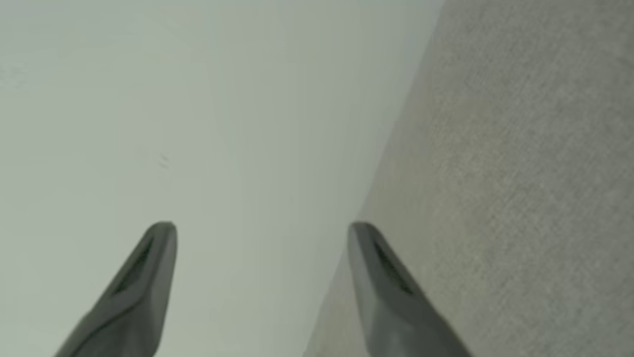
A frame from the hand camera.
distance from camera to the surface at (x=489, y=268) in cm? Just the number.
23.5

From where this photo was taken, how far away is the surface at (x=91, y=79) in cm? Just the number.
55.8

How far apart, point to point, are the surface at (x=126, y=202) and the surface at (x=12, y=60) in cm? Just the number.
24.9

